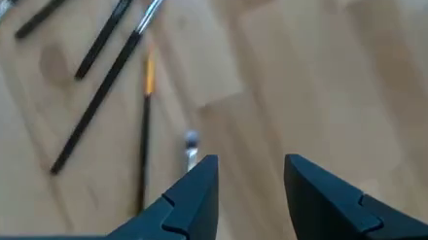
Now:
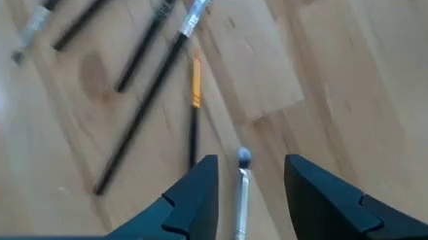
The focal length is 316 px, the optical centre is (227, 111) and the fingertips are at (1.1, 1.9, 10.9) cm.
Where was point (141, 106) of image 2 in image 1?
[97, 93]
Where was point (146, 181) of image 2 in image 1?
[101, 160]
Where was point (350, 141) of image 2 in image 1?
[282, 127]
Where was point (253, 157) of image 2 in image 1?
[199, 139]
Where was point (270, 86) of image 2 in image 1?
[215, 79]
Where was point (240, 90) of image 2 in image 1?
[189, 81]
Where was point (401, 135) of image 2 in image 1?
[322, 123]
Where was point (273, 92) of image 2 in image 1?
[218, 84]
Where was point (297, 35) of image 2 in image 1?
[239, 37]
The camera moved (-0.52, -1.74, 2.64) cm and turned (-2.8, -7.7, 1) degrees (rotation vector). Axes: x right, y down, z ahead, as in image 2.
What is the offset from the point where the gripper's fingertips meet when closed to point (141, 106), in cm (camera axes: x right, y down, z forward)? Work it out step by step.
In image 1: (97, 93)
Lens distortion: small
With the camera's turn undone = (97, 93) rotated by (2.8, 7.7, -1) degrees = (144, 80)
Parallax in y = 80 - 106 = -26 px
Pixels from centre = 80 - 111 = -31 px
Depth = (focal length * move down - pixels from centre * move ahead) / parallax = (316 * (-1.74) - (-31) * 2.64) / (-26) = (-549.84 - (-81.84)) / (-26) = -468 / (-26) = 18.0 cm
Right of the camera = (x - centre x) * depth / focal length = (141 - 227) * 18.0 / 316 = -4.9 cm
Down from the camera = (y - centre y) * depth / focal length = (106 - 111) * 18.0 / 316 = -0.3 cm
From the fingertips = (right, down, depth) - fingertips = (-4.9, -0.3, 18.0) - (1.1, 1.9, 10.9) = (-6.0, -2.2, 7.1) cm
Between the fingers? no
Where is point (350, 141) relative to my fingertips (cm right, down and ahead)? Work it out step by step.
In image 1: (282, 127)
Lens distortion: small
With the camera's turn undone = (282, 127) rotated by (2.8, 7.7, -1) degrees = (327, 110)
Parallax in y = 110 - 141 = -31 px
Pixels from centre = 110 - 111 = -1 px
Depth = (focal length * move down - pixels from centre * move ahead) / parallax = (316 * (-1.74) - (-1) * 2.64) / (-31) = (-549.84 - (-2.64)) / (-31) = -547.2 / (-31) = 17.7 cm
Right of the camera = (x - centre x) * depth / focal length = (350 - 227) * 17.7 / 316 = 6.9 cm
Down from the camera = (y - centre y) * depth / focal length = (141 - 111) * 17.7 / 316 = 1.7 cm
From the fingertips = (right, down, depth) - fingertips = (6.9, 1.7, 17.7) - (1.1, 1.9, 10.9) = (5.8, -0.2, 6.8) cm
Between the fingers? no
